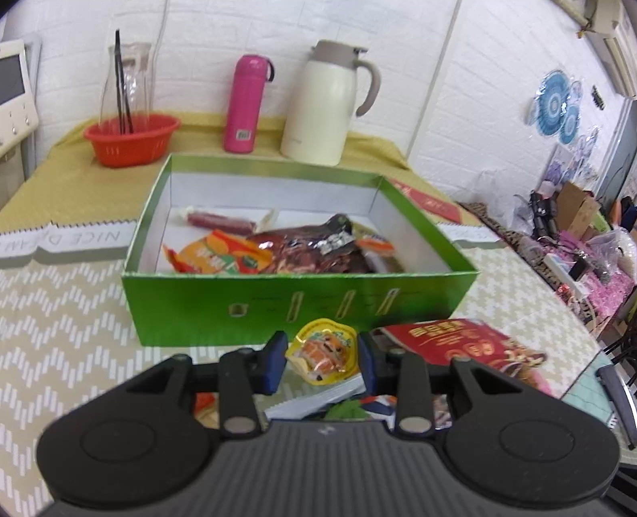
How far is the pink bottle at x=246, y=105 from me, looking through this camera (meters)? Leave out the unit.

0.500

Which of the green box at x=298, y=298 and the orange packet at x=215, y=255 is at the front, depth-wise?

green box

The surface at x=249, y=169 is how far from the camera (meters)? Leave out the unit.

0.336

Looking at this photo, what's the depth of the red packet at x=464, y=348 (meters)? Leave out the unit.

0.190

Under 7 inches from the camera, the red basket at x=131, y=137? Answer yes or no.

No

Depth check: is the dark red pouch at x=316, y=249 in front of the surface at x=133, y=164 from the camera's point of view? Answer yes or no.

Yes

